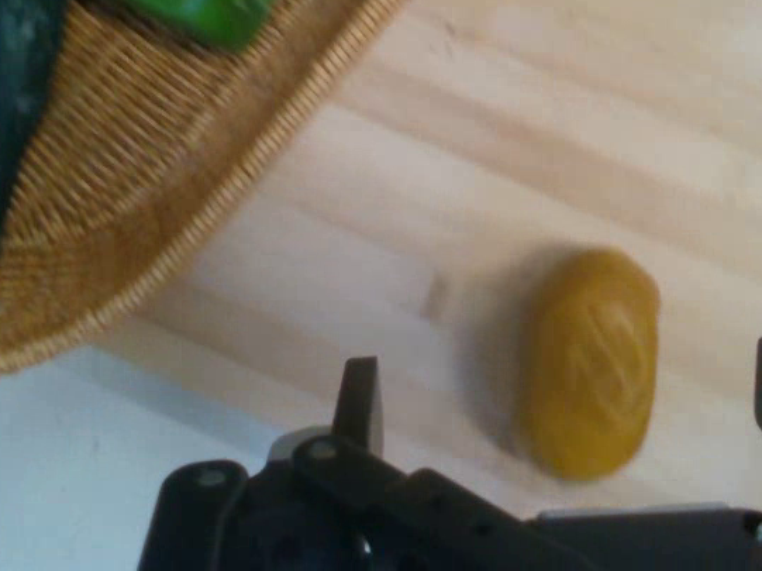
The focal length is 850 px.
> Estimate the physical length of the roll from the picture. In inches, please. Format: JSON
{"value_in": 3.4}
> Find the true width of the roll. In inches, please. Format: JSON
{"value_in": 1.9}
> Let me know the depth of the roll. In inches, please. Format: JSON
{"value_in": 11.9}
